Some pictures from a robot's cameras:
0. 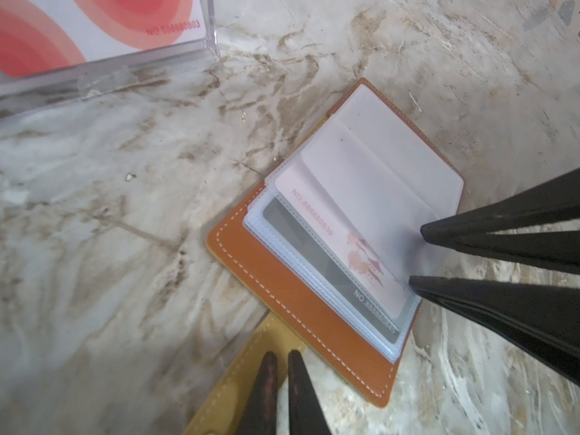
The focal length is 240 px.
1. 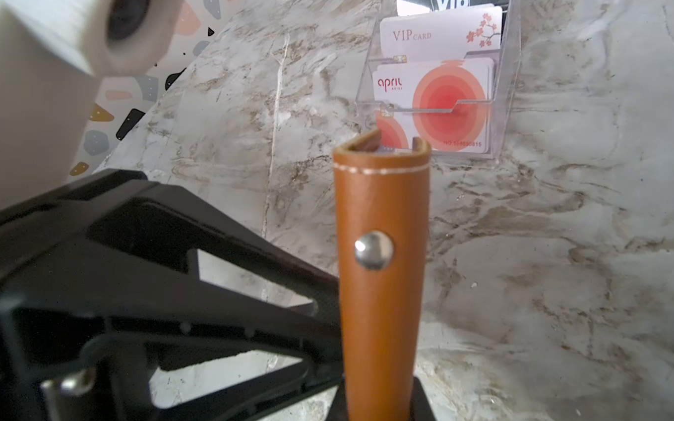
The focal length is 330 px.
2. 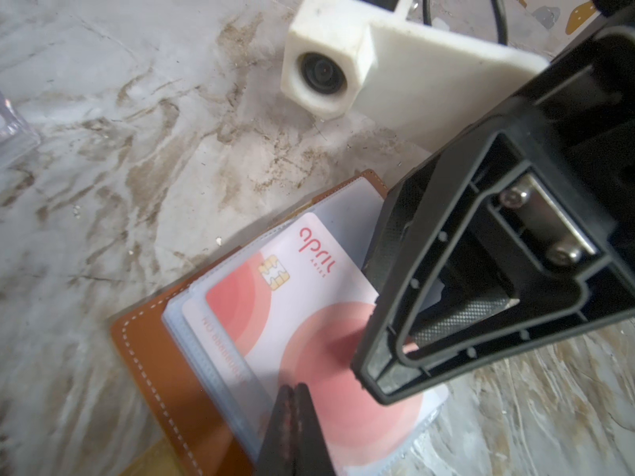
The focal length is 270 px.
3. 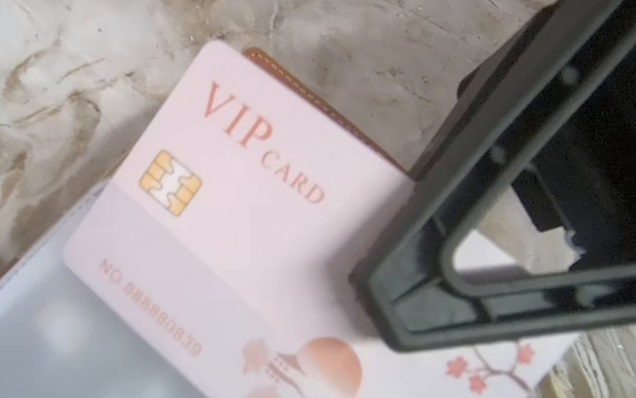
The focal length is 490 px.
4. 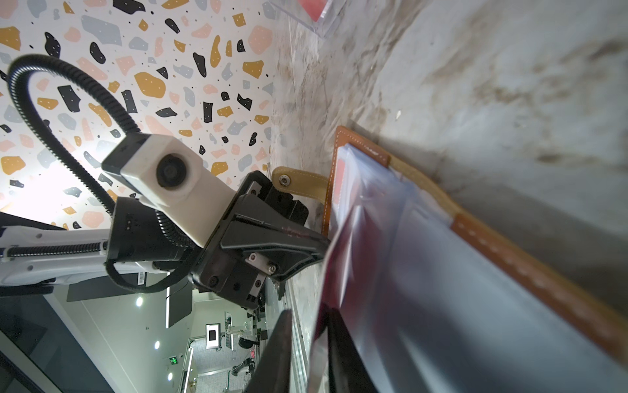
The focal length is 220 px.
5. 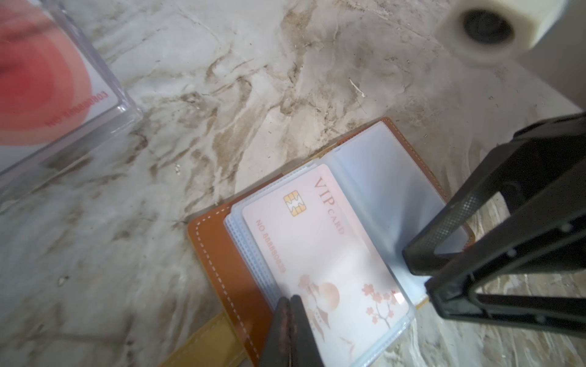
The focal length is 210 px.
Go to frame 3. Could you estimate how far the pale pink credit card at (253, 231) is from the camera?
97 mm
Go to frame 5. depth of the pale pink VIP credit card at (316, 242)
107 mm
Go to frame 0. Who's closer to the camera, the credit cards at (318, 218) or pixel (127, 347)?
pixel (127, 347)
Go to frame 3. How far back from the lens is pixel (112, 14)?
177 mm
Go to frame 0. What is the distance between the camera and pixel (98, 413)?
75 mm
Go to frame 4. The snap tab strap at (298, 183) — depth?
177 mm
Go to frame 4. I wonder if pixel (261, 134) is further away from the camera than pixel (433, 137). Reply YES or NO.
YES
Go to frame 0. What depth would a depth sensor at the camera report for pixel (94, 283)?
86 mm
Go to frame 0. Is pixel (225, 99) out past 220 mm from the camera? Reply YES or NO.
NO
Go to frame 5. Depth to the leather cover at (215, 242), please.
100 mm
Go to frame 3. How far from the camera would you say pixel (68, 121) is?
141 mm
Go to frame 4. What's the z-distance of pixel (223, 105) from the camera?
607 mm
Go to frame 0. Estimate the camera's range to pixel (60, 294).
81 mm
